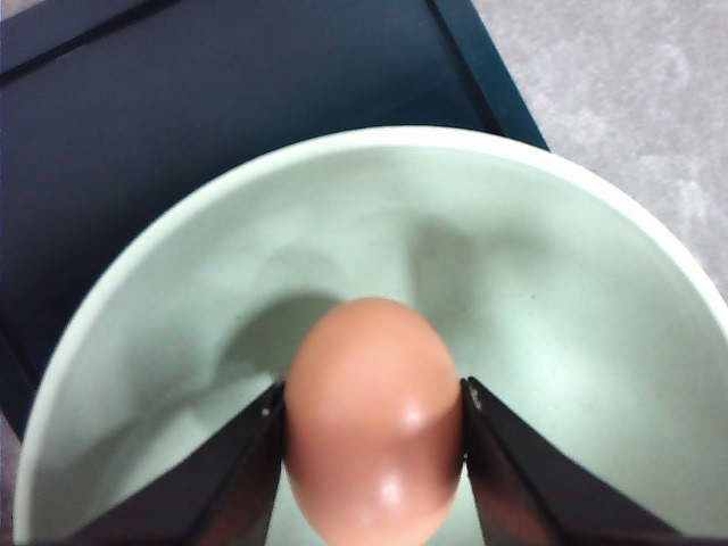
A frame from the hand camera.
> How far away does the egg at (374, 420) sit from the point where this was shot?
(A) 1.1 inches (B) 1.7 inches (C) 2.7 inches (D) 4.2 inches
D
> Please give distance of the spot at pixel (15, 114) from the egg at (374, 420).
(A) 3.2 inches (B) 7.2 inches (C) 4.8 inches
C
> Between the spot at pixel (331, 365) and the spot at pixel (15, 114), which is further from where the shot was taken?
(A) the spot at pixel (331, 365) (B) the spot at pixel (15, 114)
B
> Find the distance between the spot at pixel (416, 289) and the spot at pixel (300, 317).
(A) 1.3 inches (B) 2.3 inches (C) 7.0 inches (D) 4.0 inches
A
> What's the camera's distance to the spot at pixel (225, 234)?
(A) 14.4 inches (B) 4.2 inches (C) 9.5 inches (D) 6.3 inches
B
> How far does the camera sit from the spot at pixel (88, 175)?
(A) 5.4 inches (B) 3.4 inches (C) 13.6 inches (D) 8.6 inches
A
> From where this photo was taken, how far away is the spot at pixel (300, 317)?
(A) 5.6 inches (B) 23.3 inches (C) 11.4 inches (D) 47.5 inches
A
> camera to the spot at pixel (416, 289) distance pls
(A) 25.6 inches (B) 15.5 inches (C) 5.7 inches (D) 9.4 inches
C
